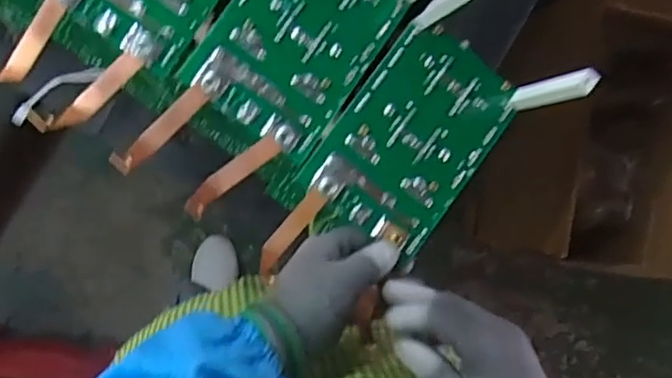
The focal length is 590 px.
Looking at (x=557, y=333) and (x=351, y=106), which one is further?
(x=557, y=333)

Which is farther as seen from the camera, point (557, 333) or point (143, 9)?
point (557, 333)

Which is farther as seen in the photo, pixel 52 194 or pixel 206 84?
pixel 52 194

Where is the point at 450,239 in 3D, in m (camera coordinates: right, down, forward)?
(0.254, 0.113, 1.352)

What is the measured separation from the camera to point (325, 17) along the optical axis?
1.471 ft

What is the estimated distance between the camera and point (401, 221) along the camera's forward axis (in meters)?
0.47

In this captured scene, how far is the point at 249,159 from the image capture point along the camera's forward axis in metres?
0.43

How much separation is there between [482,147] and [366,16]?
13.8 centimetres

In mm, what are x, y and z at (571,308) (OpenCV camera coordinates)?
(570, 292, 1496)

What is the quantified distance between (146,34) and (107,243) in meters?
0.89

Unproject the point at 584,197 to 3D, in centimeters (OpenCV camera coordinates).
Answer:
(51.2, 1.7, 127.9)

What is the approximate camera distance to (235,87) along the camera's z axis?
0.43 metres

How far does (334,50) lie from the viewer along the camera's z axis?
1.475ft

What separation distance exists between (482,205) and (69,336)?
2.958ft

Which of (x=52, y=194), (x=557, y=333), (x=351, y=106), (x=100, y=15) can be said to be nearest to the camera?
(x=100, y=15)

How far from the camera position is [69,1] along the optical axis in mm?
399

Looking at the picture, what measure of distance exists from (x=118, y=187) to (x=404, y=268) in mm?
886

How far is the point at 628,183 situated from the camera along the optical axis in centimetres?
126.2

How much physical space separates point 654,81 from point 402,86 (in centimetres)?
95.2

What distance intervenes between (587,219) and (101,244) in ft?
3.36

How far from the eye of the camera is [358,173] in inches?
17.83

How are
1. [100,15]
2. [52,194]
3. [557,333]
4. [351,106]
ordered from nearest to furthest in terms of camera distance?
[100,15] → [351,106] → [52,194] → [557,333]

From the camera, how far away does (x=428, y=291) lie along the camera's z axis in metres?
0.44
